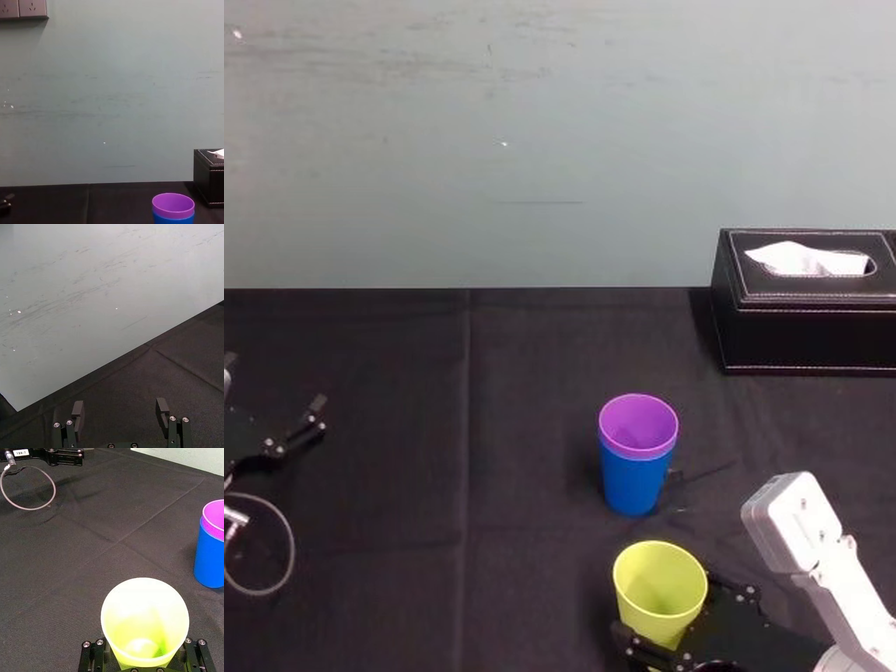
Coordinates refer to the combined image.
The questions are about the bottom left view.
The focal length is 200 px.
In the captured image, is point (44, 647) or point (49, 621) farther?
point (49, 621)

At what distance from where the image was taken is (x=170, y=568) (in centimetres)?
27.0

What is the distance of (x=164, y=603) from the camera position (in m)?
0.157

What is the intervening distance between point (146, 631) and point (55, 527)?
259 millimetres

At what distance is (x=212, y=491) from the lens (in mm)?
410

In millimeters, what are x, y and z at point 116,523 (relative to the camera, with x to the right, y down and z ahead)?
(8, -64, 354)

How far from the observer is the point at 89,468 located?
0.541 m

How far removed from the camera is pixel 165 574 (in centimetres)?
26.3

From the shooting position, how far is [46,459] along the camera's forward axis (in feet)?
1.066

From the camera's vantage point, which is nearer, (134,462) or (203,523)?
(203,523)

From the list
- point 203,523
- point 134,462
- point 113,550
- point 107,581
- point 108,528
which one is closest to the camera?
point 203,523

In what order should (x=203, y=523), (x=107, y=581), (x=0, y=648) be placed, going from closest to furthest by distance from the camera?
(x=203, y=523) < (x=0, y=648) < (x=107, y=581)

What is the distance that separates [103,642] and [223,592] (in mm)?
168

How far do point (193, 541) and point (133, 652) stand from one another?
203 millimetres

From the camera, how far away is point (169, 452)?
81.9cm

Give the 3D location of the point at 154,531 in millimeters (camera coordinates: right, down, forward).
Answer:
(72, -49, 331)

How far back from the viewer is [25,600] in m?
0.256

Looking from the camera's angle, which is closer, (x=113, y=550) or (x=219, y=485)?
(x=113, y=550)

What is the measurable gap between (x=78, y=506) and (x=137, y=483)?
15.4 cm

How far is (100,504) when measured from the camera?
1.331 feet

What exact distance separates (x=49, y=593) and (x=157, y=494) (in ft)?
0.994

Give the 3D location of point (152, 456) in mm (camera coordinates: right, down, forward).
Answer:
(118, -306, 575)

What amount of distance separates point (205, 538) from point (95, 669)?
6.25 inches
